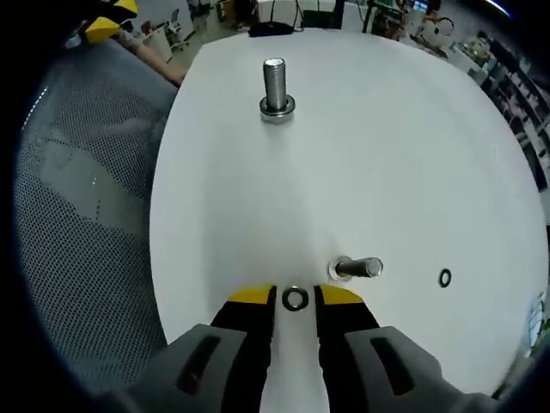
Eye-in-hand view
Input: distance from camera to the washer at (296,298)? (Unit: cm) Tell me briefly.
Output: 12.3 centimeters or so.
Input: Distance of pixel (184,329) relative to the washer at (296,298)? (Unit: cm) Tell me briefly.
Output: ~10.3 centimeters
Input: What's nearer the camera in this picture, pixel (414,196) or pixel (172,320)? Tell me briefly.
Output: Should be pixel (172,320).
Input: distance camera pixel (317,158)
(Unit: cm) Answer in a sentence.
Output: I'd say 16.3 centimeters.
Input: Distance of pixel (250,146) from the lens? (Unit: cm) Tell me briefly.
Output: Looks like 16.9 centimeters.
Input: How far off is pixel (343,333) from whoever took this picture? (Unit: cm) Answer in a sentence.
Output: Pixel (343,333) sits about 6.2 centimeters away.
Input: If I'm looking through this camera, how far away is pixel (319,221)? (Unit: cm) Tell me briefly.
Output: 14.3 centimeters, roughly.
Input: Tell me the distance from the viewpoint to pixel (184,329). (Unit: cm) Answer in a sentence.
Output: It's 11.0 centimeters away.
